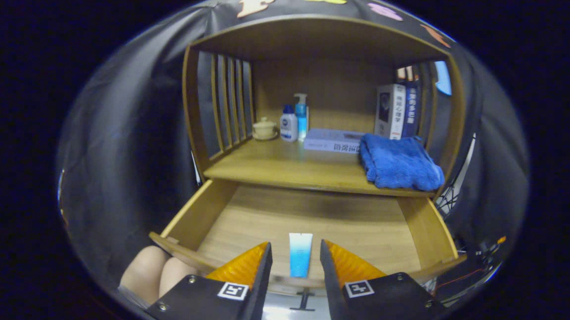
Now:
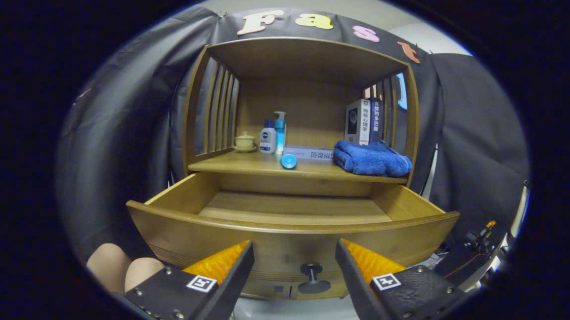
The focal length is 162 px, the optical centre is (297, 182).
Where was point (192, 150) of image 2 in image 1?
[204, 153]
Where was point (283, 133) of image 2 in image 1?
[305, 117]
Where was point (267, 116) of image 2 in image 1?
[286, 101]
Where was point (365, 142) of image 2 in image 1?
[397, 136]
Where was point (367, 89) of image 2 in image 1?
[401, 69]
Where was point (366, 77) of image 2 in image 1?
[397, 56]
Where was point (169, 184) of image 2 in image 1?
[194, 173]
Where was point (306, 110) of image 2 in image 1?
[331, 91]
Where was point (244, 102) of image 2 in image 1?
[260, 86]
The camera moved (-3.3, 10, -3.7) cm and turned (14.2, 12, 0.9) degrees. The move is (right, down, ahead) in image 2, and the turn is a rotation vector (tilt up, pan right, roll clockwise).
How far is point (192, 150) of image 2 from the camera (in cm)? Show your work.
Match in image 1: (204, 153)
Lens distortion: too large to triangulate
Depth ~ 32.7 cm
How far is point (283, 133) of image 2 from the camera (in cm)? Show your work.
Match in image 1: (305, 117)
Lens distortion: too large to triangulate
Depth ~ 57.4 cm
